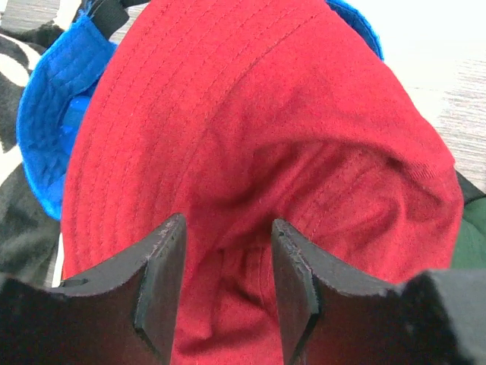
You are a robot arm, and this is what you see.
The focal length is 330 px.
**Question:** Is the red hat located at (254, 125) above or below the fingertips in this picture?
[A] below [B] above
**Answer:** B

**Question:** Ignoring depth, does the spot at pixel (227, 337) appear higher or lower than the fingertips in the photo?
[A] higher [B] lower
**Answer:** B

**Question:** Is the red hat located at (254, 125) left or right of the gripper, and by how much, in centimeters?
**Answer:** right by 1.2 cm

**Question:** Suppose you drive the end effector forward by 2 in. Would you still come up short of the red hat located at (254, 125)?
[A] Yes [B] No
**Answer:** B

